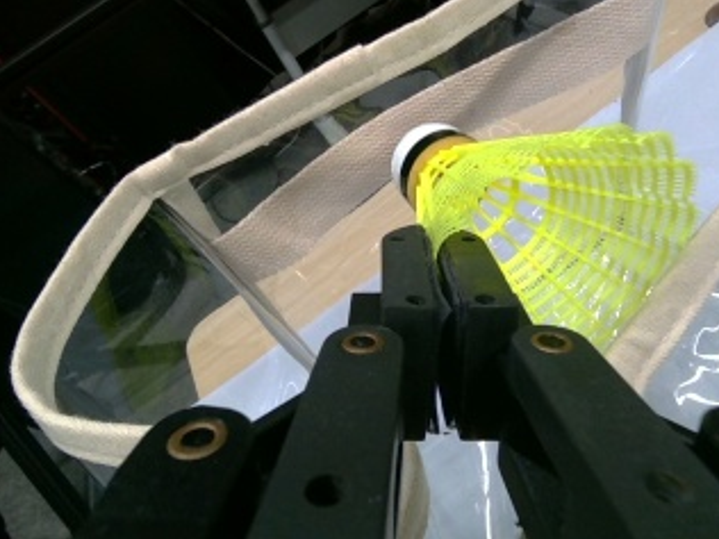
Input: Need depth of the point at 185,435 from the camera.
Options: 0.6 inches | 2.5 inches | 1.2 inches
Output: 2.5 inches
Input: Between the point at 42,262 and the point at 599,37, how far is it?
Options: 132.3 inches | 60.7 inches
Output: 60.7 inches
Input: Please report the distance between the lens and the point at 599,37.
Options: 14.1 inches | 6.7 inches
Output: 6.7 inches
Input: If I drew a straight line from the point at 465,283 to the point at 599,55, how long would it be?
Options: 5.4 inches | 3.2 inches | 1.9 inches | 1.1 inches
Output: 5.4 inches
